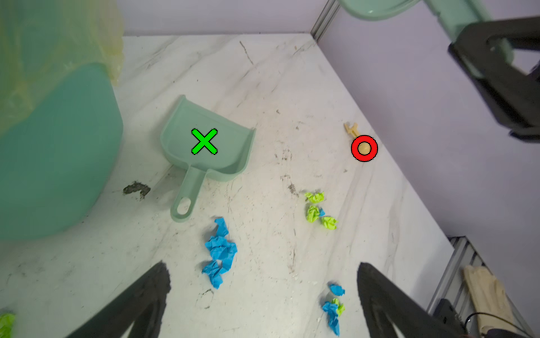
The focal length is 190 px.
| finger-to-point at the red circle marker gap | 17.5 in |
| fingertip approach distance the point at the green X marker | 10.3 in |
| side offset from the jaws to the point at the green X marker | left by 4.1 in |
